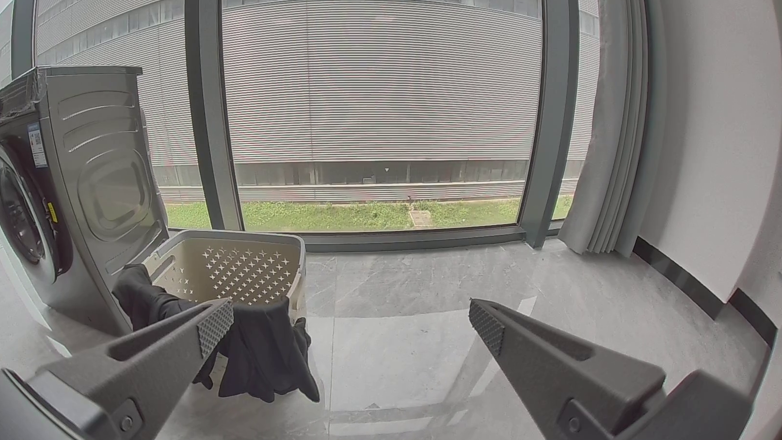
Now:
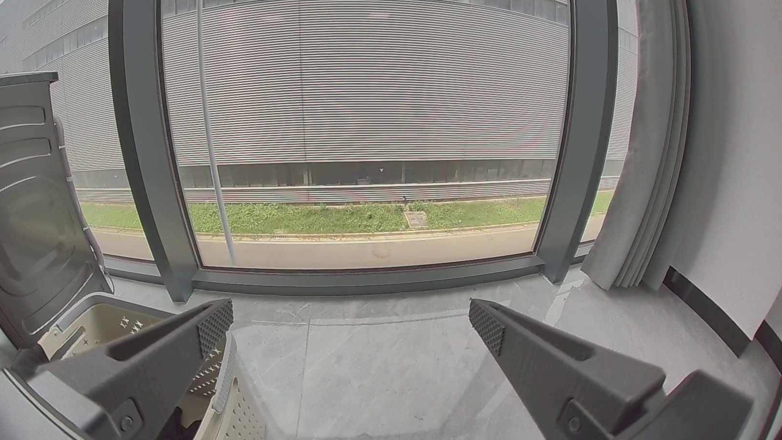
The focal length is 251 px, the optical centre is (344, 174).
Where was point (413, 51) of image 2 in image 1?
[420, 57]
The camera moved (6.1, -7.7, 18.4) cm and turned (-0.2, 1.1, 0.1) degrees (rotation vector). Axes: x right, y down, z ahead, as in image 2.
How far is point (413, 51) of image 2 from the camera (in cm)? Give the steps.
In image 1: (420, 57)
Lens distortion: too large to triangulate
Depth by eye ≈ 74.1 cm
